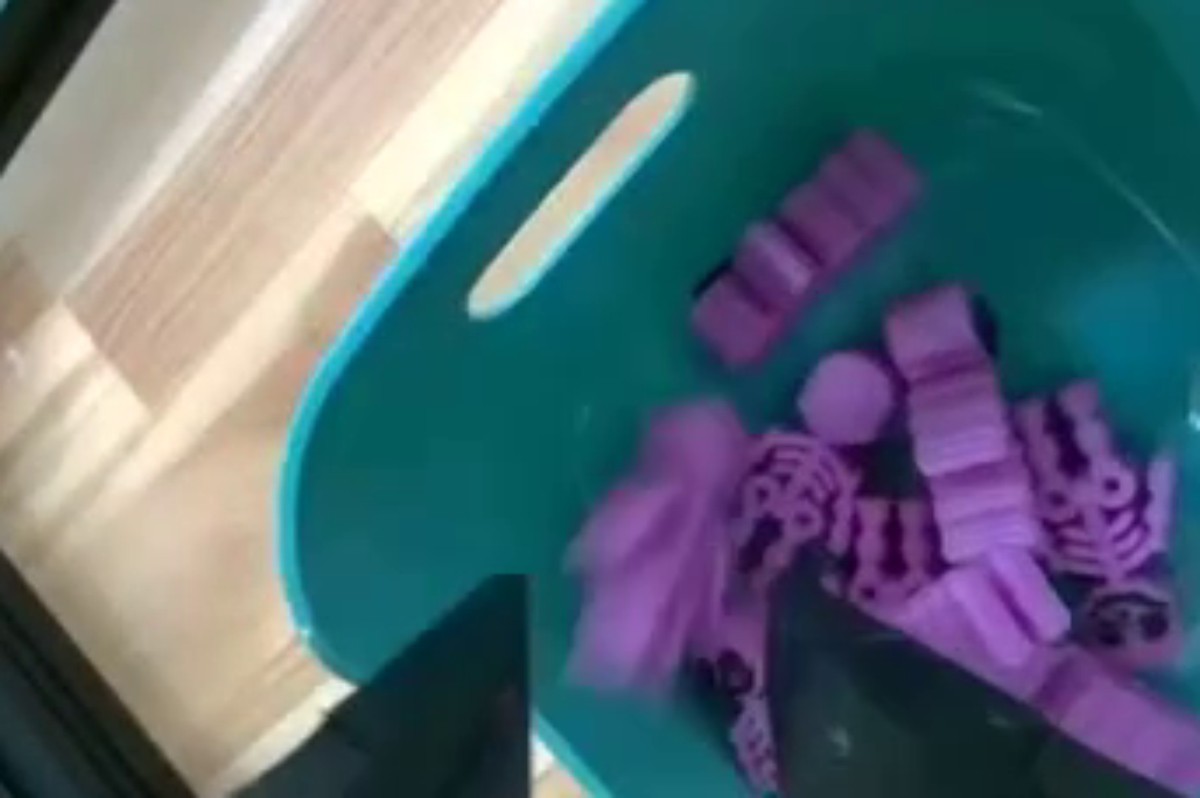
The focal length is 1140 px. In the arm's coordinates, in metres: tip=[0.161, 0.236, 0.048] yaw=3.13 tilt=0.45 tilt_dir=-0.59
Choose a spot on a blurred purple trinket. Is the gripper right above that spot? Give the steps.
Blurred purple trinket: at (641, 568)
Going straight down, the gripper lands at: (746, 545)
Offset right in the picture ≈ -0.012 m
Offset up in the picture ≈ -0.002 m
Picture right, in the arm's axes = (cos(yaw), sin(yaw)) = (cos(3.13), sin(3.13)) = (-1.000, 0.012)
Picture up, in the arm's axes = (-sin(yaw), cos(yaw)) = (-0.012, -1.000)
Move = offset right · picture right + offset up · picture up = -0.012 · (-1.000, 0.012) + (-0.002) · (-0.012, -1.000) = (0.012, 0.002) m
New position = tip + move = (0.161, 0.236) + (0.012, 0.002) = (0.173, 0.238) m
Distance to move = √(0.012² + 0.002²) = 0.012 m
Lined up (within 0.02 m)? 0.012 < 0.02, so yes
